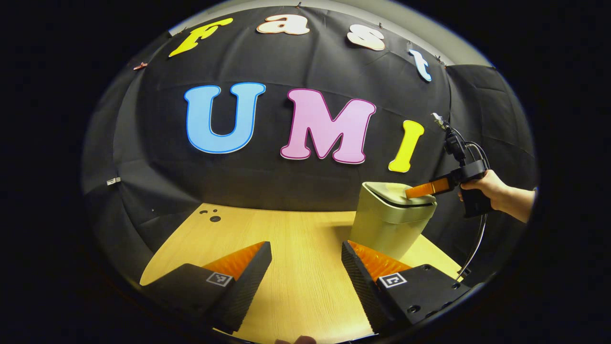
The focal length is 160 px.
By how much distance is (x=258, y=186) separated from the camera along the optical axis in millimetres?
584

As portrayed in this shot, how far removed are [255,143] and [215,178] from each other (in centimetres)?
23.2

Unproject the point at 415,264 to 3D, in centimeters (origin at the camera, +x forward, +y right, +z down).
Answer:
(36.4, 40.1, 36.7)

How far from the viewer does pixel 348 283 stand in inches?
12.94

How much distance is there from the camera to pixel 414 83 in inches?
19.49

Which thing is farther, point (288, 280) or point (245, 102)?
point (245, 102)

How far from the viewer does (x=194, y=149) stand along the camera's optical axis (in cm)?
46.1

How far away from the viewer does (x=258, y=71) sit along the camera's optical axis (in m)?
0.396

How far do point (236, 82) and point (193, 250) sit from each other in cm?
66.5

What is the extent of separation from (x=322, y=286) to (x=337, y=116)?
2.088ft

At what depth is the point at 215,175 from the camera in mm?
529

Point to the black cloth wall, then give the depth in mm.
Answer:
(286, 186), 606 mm

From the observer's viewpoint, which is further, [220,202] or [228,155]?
[220,202]

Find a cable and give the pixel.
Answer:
(480,240)

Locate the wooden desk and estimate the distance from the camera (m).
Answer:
[296, 248], 0.468 m

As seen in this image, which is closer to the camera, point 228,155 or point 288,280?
point 288,280

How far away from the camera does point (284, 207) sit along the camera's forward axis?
651mm

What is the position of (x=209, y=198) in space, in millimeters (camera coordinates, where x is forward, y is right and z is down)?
(578, -437, 109)

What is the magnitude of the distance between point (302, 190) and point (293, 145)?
0.213 m

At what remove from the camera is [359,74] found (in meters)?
0.457
